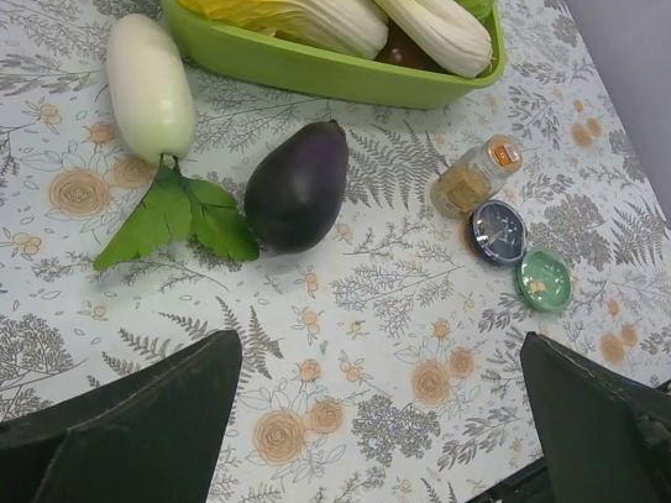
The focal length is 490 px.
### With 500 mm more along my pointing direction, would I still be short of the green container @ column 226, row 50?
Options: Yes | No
No

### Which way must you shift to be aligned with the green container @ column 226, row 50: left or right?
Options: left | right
left

